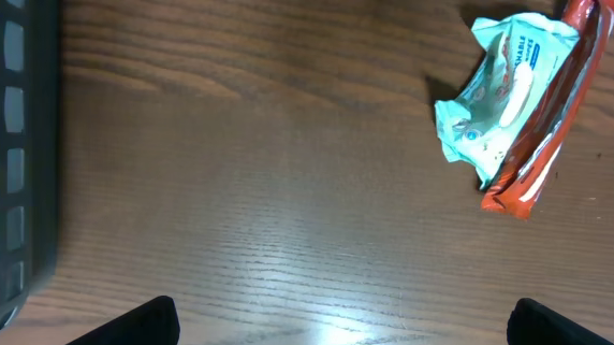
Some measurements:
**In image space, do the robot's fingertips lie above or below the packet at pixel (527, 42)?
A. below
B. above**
A. below

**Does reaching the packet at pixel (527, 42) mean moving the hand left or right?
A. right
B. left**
A. right

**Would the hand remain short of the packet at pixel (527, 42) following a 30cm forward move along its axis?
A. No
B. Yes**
A. No

